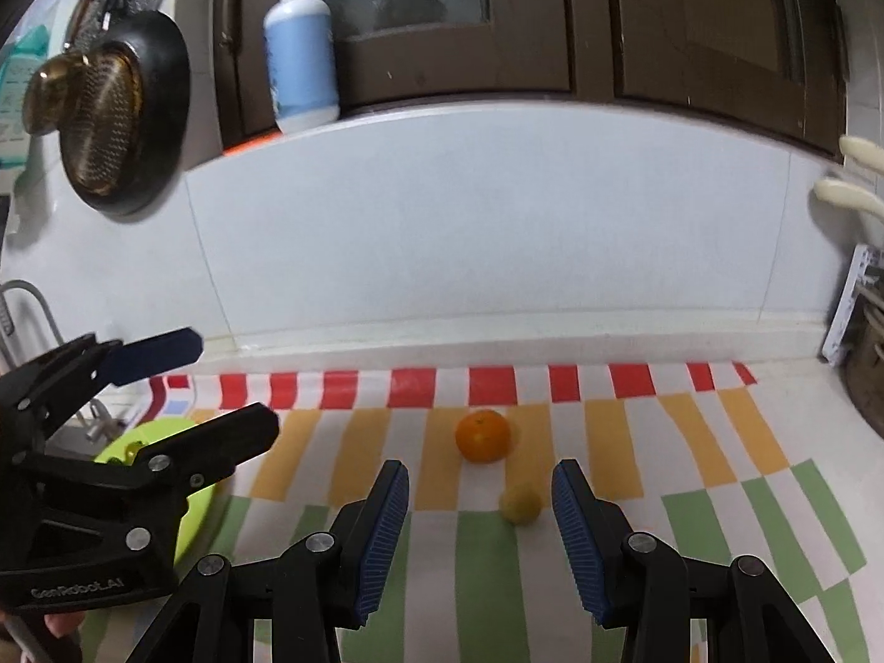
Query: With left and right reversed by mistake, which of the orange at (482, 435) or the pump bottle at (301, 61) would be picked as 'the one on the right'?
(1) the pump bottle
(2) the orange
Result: 1
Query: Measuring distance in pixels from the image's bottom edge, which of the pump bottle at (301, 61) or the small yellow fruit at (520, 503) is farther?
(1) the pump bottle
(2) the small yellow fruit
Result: 1
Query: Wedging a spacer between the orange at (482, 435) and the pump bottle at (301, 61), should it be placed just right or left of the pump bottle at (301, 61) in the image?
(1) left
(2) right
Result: 2
